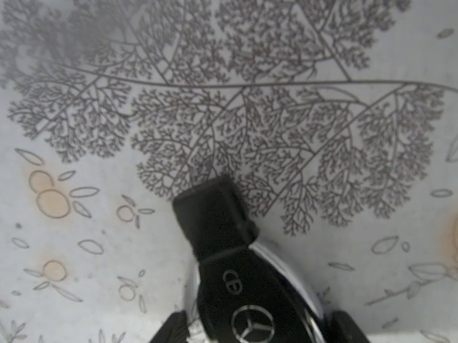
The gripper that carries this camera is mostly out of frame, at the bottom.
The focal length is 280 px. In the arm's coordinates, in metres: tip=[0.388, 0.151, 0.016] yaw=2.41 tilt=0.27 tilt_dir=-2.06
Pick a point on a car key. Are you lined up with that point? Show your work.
Car key: at (253, 307)
Spot straight below the gripper: (258, 327)
Offset right in the image ≈ -0.001 m
Offset up in the image ≈ 0.014 m
Image right, in the arm's axes = (cos(yaw), sin(yaw)) = (cos(2.41), sin(2.41)) = (-0.744, 0.668)
Image up, in the arm's axes = (-sin(yaw), cos(yaw)) = (-0.668, -0.744)
Move = offset right × image right + offset up × image up = -0.001 × (-0.744, 0.668) + 0.014 × (-0.668, -0.744) = (-0.009, -0.011) m
Goal = tip + move = (0.388, 0.151) + (-0.009, -0.011) = (0.379, 0.140) m
Distance to move = √((-0.009)² + (-0.011)²) = 0.014 m
Lined up (within 0.02 m)? 0.014 < 0.02, so yes
